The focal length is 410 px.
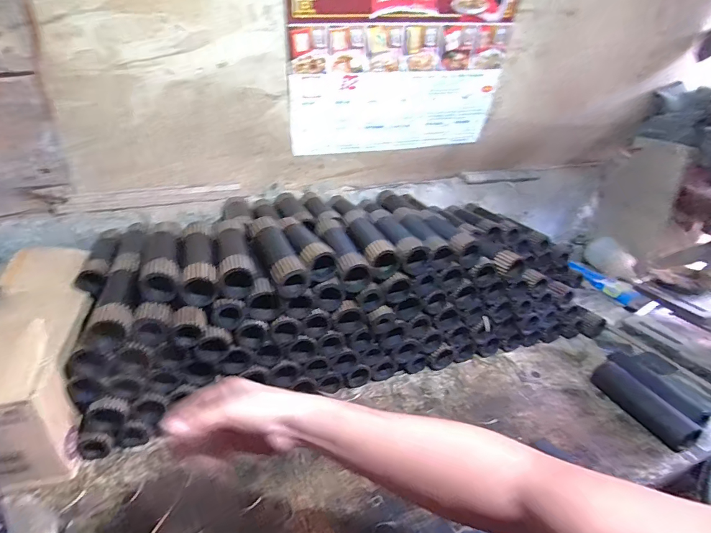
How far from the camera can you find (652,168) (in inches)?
42.73

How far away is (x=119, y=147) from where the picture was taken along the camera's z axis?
0.811 m

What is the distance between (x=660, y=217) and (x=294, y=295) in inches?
43.72

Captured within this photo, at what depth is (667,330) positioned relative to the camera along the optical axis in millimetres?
968

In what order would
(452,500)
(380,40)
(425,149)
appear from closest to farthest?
(452,500)
(380,40)
(425,149)

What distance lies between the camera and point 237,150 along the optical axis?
90.5 cm

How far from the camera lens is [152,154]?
0.846 m

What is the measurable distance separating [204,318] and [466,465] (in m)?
0.428

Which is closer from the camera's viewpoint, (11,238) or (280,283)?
(280,283)

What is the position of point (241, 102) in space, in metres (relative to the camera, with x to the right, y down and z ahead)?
(-0.238, -0.339, 0.844)

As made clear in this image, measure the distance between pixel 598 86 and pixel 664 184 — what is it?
0.308 m

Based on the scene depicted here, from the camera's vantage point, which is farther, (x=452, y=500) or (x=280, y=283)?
(x=280, y=283)

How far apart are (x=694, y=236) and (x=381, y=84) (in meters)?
0.918

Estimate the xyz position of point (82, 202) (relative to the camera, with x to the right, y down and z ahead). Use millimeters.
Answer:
(-571, -133, 839)

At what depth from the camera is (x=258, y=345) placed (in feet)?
2.203

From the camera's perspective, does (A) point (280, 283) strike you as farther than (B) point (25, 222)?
No

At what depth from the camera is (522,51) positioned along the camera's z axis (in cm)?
90.5

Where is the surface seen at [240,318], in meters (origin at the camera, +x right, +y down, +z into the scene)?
(-0.180, 0.081, 0.635)

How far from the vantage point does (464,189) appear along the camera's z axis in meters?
1.138

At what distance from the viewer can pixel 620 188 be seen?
125.6 centimetres

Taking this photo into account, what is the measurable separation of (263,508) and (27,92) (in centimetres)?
78.4

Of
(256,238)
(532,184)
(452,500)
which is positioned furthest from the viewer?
(532,184)

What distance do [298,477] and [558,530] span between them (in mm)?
418
